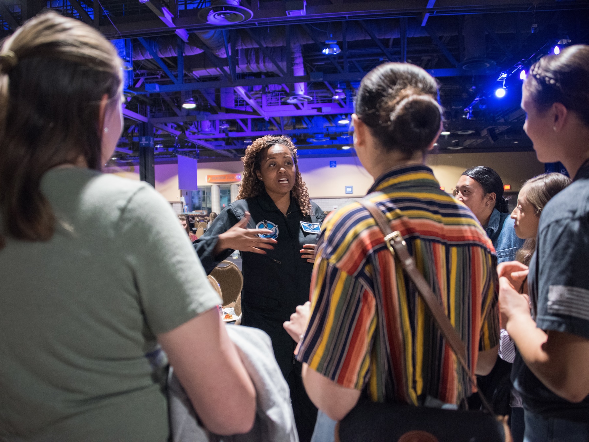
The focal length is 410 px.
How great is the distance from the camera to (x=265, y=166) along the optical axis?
2.72 m

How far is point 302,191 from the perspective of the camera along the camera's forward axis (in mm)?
2790

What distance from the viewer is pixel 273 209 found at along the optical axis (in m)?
2.61

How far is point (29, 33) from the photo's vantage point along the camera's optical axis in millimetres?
735

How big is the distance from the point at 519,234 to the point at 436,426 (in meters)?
2.14

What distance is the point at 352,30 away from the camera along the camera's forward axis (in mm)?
7259

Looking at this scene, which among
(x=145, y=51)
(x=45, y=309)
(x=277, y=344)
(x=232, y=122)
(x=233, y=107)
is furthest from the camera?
(x=232, y=122)

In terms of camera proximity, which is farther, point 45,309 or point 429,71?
point 429,71

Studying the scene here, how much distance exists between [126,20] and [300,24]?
2.98 meters

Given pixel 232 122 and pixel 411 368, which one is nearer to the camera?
pixel 411 368

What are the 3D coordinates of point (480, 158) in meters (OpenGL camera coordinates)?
(6.88, 2.32, -15.39)

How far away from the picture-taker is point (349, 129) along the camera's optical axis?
1.27 m

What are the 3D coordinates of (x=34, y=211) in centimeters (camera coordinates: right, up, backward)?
(-44, 2, -67)

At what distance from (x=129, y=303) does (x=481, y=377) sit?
1.92 metres

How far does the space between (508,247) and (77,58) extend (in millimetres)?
3201

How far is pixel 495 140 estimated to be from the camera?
1258 cm

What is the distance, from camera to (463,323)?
109 centimetres

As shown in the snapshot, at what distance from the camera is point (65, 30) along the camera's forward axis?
75 cm

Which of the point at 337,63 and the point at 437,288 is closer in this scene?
the point at 437,288

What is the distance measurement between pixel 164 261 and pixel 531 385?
1.03 meters

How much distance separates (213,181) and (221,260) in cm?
1510

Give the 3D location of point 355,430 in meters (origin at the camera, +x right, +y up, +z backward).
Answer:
(0.14, -0.50, -0.97)

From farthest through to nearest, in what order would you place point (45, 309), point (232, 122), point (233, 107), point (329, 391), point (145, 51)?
1. point (232, 122)
2. point (233, 107)
3. point (145, 51)
4. point (329, 391)
5. point (45, 309)
